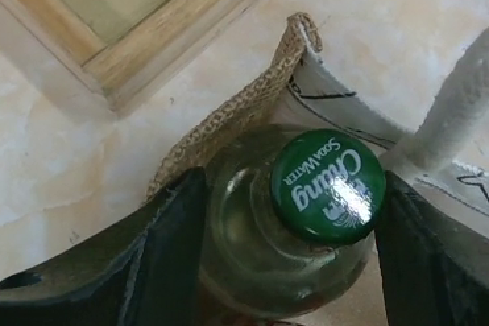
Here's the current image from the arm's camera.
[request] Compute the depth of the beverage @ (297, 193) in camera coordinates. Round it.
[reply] 11 centimetres
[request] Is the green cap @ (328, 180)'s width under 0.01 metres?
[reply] no
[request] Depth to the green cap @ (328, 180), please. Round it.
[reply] 11 centimetres
